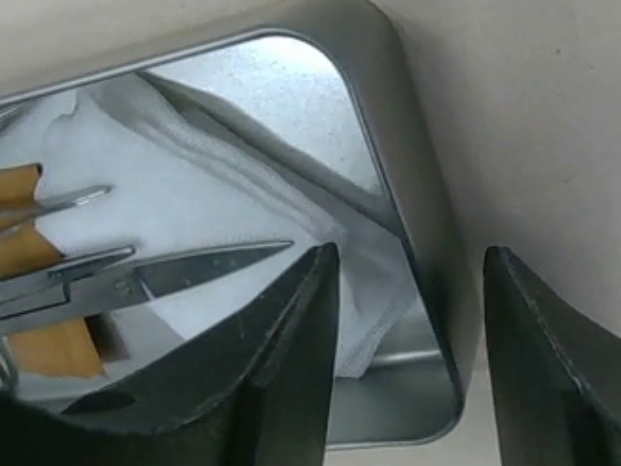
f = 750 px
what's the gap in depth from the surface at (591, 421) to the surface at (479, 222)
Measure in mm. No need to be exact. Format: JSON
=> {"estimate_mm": 91}
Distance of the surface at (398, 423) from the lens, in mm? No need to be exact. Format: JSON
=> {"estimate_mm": 160}
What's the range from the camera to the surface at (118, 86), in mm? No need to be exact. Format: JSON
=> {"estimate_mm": 158}
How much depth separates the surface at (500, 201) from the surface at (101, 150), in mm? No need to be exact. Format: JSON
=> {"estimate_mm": 27}
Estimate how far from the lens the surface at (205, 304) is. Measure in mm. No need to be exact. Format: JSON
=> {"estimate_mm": 178}
